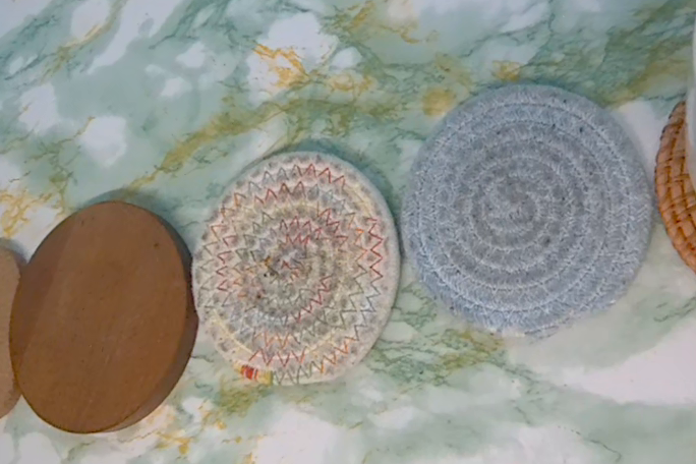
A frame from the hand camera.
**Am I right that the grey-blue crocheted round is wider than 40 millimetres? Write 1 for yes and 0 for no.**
1

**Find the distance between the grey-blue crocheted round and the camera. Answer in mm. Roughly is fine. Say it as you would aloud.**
two hundred ninety-three millimetres

